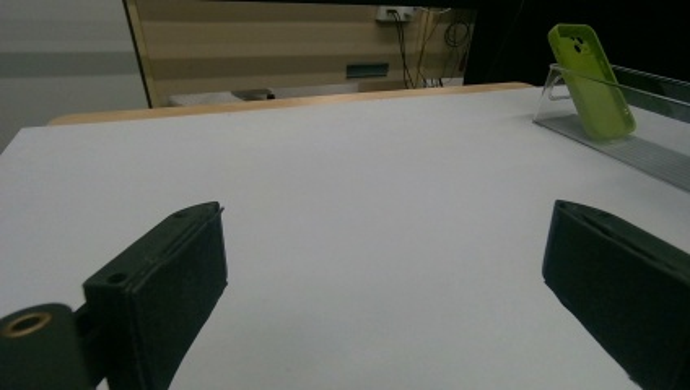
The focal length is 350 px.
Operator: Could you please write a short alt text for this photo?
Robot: Phone case in a clear holder on a table
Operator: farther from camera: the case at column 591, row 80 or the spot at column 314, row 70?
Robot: spot at column 314, row 70
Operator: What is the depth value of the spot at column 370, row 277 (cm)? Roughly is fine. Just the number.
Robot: 21
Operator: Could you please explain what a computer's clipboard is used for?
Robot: It temporarily holds copied or cut content so that it can be pasted elsewhere.
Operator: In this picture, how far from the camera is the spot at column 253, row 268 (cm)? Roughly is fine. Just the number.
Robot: 21
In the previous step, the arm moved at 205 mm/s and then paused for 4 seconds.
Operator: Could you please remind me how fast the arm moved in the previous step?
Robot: The arm moved at 205 mm/s in the previous step.
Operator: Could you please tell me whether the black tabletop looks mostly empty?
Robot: Mostly empty, but the tabletop is white.
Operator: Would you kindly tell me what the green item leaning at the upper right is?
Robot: It looks like a green phone case with a camera cutout.
